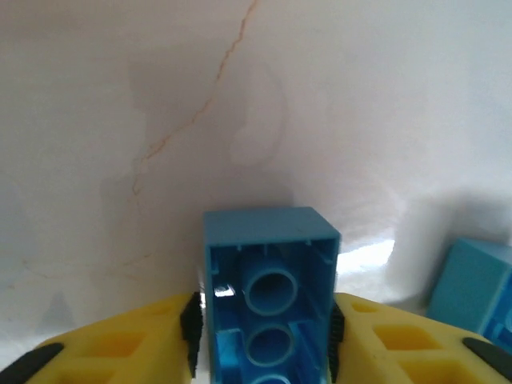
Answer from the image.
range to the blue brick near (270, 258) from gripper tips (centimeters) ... 2.3
